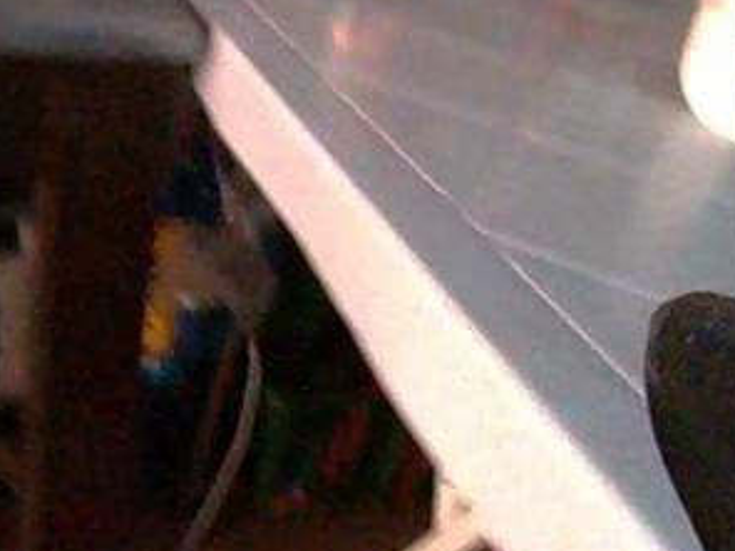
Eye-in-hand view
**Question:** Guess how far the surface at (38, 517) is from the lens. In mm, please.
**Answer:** 626 millimeters

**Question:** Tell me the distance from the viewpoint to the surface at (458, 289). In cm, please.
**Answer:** 29.4 centimeters

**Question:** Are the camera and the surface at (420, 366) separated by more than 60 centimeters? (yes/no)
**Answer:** no

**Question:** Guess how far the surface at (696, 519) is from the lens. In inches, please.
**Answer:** 3.9 inches

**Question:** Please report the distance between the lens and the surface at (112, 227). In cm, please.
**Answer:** 51.0 centimeters

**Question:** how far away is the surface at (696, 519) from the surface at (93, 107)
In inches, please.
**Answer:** 16.2 inches

